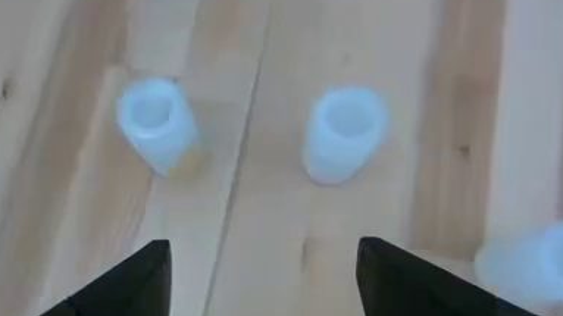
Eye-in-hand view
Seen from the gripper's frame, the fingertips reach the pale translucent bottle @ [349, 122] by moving 1.8 inches right, 0.3 inches up and 4.1 inches forward.
